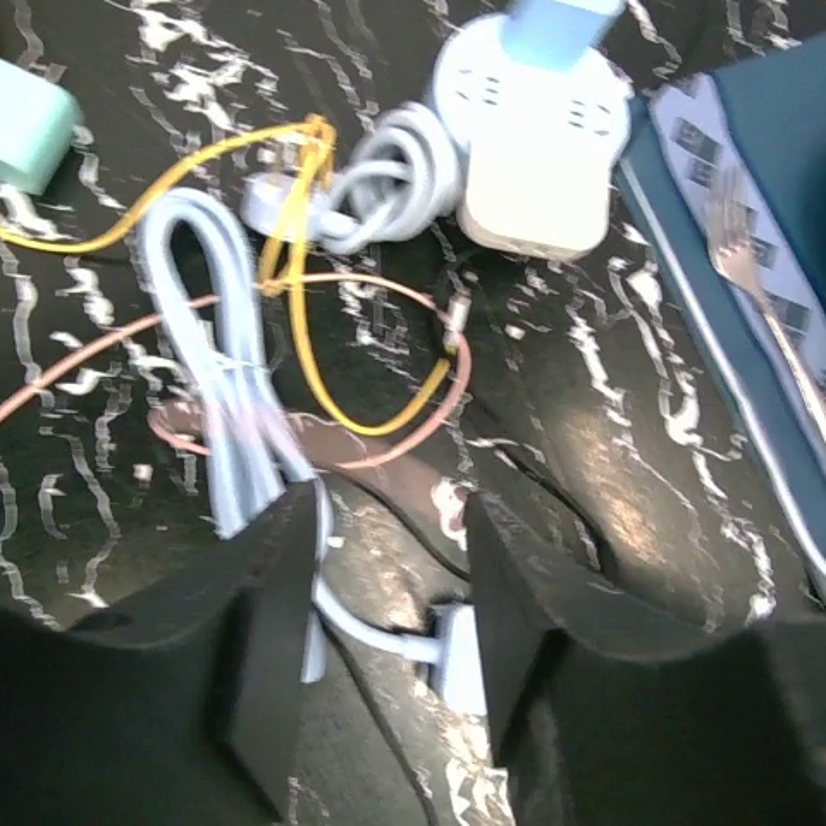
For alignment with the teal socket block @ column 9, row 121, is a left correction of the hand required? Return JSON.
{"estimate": true}
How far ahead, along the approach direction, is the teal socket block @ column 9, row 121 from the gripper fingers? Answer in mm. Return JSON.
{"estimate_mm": 195}
